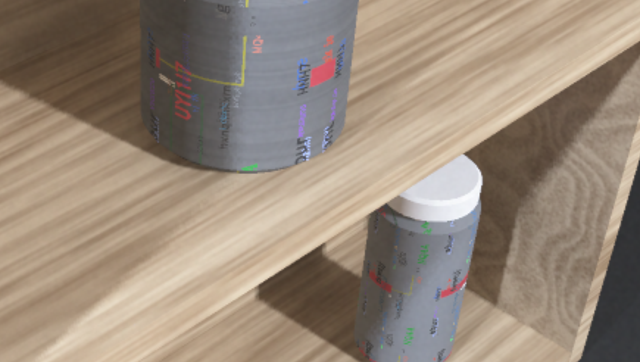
Could you estimate how far the jar located at (418,270) is from the camera? 73.9cm
Which of the two, the surface at (508,180) or the surface at (465,121), is further from the camera? The surface at (508,180)
Distance between the surface at (603,271) and the jar located at (418,270) please 12.5cm
Is the surface at (421,106) more distant from the camera than 100cm? No
Is the surface at (264,299) nearer to the point the photo was taken from than the surface at (81,200)? No
